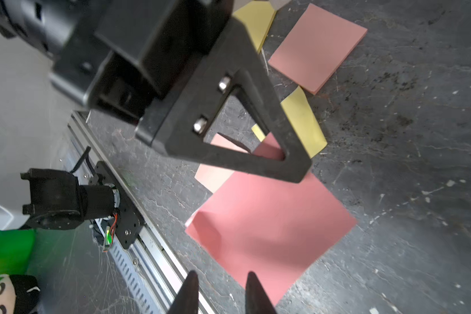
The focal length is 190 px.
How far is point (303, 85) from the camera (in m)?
0.23
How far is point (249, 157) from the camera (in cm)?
10.1
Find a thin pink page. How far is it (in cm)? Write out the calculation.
Location: (323, 38)
Endpoints: (292, 28), (341, 63)
Size in pixels = √((341 - 292)² + (63 - 28)²) = 60 px
Real size ≈ 7.7 cm
Distance from the camera = focal length · real size / size in pixels = 190 · 7.7 / 60 = 24.4 cm
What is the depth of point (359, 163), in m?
0.20
